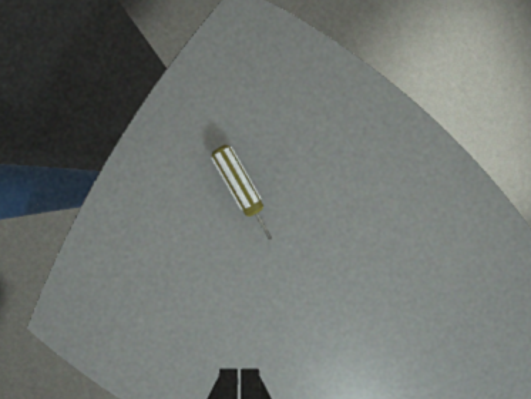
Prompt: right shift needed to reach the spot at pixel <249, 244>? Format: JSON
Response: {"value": true}

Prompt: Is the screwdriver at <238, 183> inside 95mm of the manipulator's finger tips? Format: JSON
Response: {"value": false}

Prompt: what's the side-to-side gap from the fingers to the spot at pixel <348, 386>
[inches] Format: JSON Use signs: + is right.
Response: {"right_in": 5.6}

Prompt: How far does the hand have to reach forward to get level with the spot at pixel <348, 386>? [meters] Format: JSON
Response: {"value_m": 0.215}

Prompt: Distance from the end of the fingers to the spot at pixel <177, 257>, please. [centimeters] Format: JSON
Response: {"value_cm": 25.3}

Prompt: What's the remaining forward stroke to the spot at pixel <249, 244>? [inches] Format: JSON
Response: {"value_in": 9.4}

